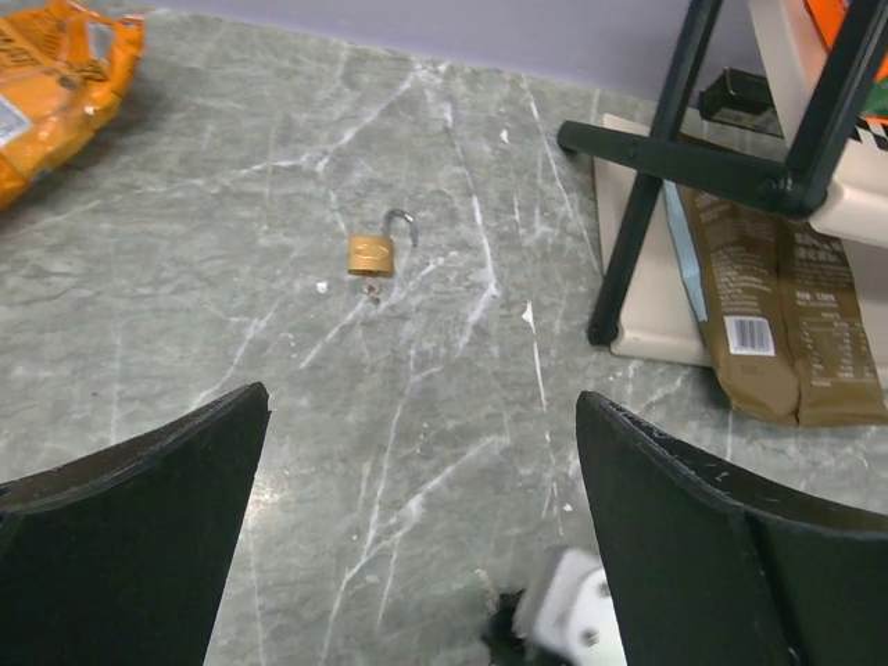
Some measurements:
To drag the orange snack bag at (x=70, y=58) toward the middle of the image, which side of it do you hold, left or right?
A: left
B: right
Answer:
B: right
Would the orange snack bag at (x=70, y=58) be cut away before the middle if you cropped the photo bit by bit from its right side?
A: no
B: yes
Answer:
A: no
